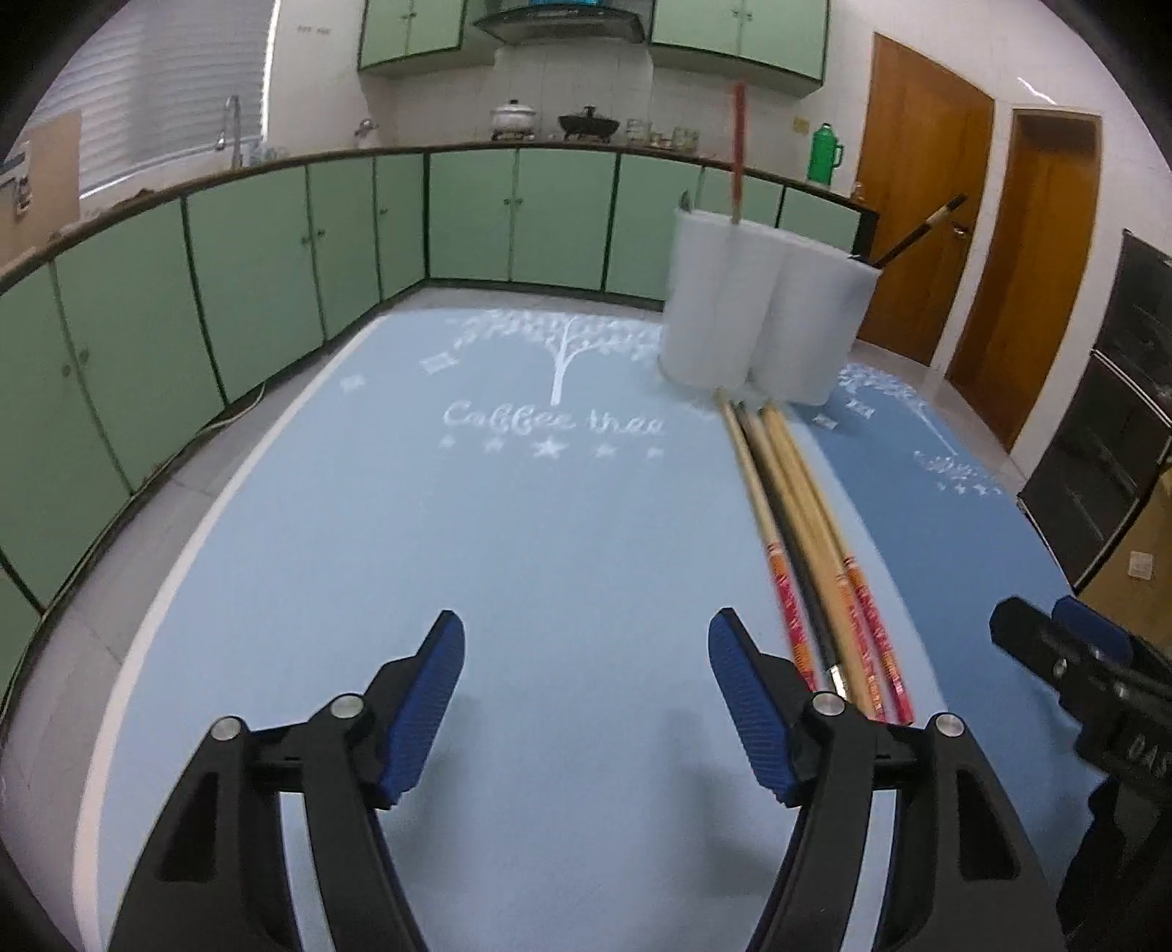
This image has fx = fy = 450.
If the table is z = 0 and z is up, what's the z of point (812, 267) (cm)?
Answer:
About 10.8 cm
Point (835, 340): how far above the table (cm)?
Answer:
About 5.8 cm
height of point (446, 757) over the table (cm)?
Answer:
About 0.0 cm
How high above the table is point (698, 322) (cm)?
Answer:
About 4.9 cm
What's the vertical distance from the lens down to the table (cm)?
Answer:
About 14.5 cm
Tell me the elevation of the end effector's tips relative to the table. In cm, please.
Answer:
About 3.2 cm
